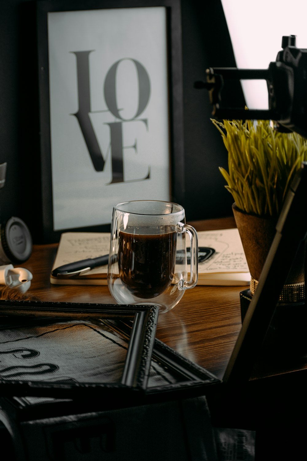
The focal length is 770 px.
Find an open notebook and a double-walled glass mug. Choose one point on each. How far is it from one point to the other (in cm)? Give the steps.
Open notebook: pixel (209, 268), depth ~ 92.8 cm
Double-walled glass mug: pixel (151, 253), depth ~ 79.0 cm
Difference in the image plane ~ 7.3 cm
Depth difference = 92.8 - 79.0 = 13.8 cm
Straight-line distance = sqrt(difference in the image plane**2 + depth difference**2) = sqrt(7.3**2 + 13.8**2) = 15.6 cm
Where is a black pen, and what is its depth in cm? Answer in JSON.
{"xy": [79, 267], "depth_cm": 91.8}
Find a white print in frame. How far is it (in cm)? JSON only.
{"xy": [106, 112], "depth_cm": 108.6}
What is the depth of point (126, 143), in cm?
110.9
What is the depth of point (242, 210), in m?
0.771
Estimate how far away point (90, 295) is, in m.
0.871
